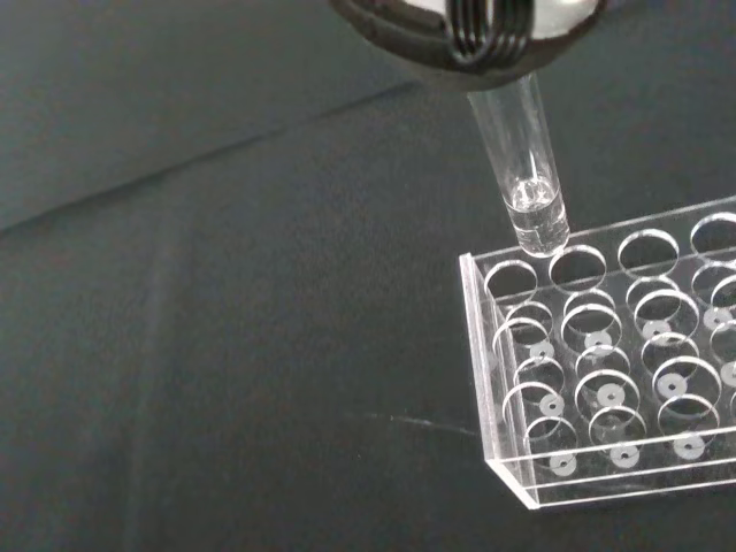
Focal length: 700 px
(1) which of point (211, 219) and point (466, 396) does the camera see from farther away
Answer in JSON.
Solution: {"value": "point (211, 219)"}
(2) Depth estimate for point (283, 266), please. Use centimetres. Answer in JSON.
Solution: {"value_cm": 40.1}
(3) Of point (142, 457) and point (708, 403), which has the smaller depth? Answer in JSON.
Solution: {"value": "point (708, 403)"}
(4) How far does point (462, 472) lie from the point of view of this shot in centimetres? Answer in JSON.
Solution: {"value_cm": 30.6}
